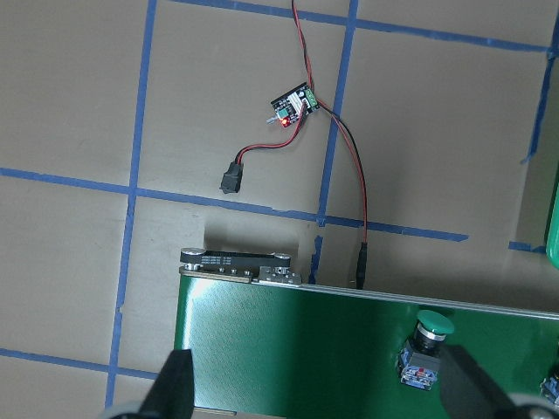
Q: So is point column 457, row 267 further from the camera than 1 meter, would you say? (yes/no)
A: no
Q: What's the range from the camera to point column 473, row 374 (m)? Digits only.
A: 0.121
Q: Measure how far point column 459, row 222 and point column 209, row 223 are from each other. (Unit: m) Digits only.
A: 0.314
Q: How much distance separates the camera from point column 52, row 285 (m)? Digits only.
A: 0.523
Q: Work out how far point column 364, row 154 is from the camera's viewpoint. (Unit: m) Digits only.
A: 0.500
Q: What is the direct line distance between point column 457, row 267 and point column 407, row 64 (m)? Digits only.
A: 0.259
Q: How far does point column 407, row 64 lie from the point of view of this shot (m)? Digits only.
A: 0.489
